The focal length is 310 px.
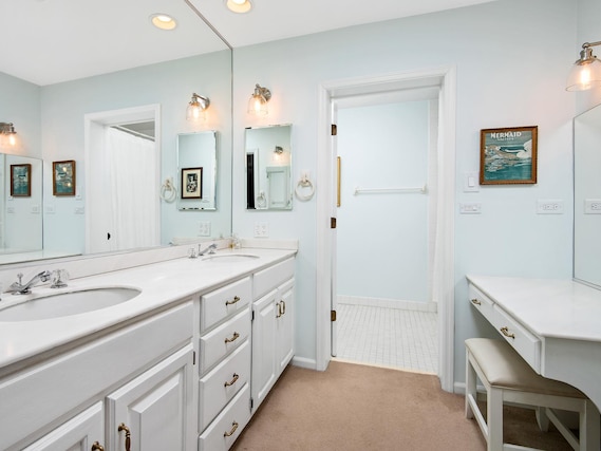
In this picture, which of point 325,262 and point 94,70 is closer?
point 94,70

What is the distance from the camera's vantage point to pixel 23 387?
1.83 ft

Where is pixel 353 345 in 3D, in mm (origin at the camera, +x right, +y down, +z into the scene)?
(448, 1036, 2650)

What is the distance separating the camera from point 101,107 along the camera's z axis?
1.37 meters

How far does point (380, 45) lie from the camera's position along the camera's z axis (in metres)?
2.11

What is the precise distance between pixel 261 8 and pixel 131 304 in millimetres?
1970

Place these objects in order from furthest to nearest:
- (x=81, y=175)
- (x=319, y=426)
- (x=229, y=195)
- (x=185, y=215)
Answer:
1. (x=229, y=195)
2. (x=185, y=215)
3. (x=319, y=426)
4. (x=81, y=175)

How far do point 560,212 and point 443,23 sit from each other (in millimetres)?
1370

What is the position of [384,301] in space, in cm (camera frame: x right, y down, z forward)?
(101, 92, 374)

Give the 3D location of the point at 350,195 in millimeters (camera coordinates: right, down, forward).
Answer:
(614, -371, 3868)

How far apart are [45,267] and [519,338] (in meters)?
1.89

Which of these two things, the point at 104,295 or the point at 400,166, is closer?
the point at 104,295

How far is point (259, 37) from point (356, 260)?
2.62m

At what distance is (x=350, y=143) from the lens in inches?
152

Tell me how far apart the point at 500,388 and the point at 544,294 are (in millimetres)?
557

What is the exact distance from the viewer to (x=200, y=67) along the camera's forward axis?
209 centimetres

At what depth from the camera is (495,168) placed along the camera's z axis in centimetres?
192

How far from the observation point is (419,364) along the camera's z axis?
233cm

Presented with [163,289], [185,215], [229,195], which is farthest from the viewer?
[229,195]

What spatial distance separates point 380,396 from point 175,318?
1491 mm

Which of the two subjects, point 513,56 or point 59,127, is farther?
point 513,56

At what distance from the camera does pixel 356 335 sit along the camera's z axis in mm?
2886

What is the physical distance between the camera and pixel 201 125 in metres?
2.15
